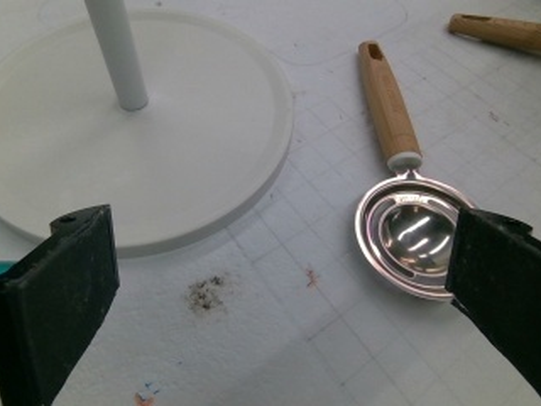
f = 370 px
Q1. Which is more close to camera, the egg spoon at (x=409, y=229) or point (x=387, y=357)?
A1. Point (x=387, y=357)

Q2. Which is nearer in depth, point (x=154, y=36) or point (x=218, y=180)?
A2. Point (x=218, y=180)

Q3. Does the camera see point (x=433, y=132) at a greater distance than point (x=281, y=227)? (Y/N)
A3. Y

Q4. From this vantage point, how far off is the stand at (x=132, y=127)?
A4. 9 inches

Q5. camera to point (x=452, y=183) distance pls
A5. 9 inches

